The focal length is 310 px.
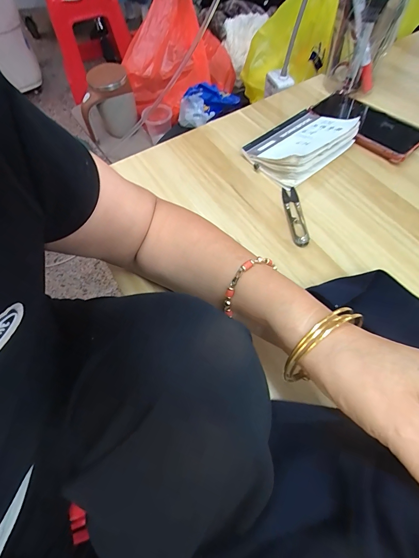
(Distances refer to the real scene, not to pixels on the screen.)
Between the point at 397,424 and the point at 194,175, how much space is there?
37.8 cm

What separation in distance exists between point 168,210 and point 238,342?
167 mm

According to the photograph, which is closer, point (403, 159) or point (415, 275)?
point (415, 275)

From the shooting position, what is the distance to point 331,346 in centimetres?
17.7

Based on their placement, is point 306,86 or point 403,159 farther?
point 306,86

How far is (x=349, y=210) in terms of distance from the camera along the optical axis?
1.272 ft

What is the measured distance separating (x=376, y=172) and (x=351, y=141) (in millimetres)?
58

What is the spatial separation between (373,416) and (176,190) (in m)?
0.358

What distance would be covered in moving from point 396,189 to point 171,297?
0.364 m

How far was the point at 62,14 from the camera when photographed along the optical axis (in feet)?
4.355

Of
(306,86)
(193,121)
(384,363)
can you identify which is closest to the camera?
(384,363)

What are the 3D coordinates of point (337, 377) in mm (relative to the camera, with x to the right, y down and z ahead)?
(71, 55, 171)

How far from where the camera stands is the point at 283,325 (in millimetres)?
199

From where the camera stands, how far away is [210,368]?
0.623 feet

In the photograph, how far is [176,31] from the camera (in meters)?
0.699

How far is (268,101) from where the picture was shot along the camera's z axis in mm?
511

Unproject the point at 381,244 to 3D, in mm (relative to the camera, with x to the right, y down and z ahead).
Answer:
(205, -41, 364)

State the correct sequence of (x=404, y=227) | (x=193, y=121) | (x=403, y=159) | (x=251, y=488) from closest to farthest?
(x=251, y=488) → (x=404, y=227) → (x=403, y=159) → (x=193, y=121)

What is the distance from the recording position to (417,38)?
1.937 ft

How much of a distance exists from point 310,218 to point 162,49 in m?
0.607

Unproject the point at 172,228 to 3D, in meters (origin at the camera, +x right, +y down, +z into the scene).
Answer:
(-0.034, -0.047, 0.281)

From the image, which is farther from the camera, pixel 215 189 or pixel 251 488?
pixel 215 189

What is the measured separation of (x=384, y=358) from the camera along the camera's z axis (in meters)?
0.165
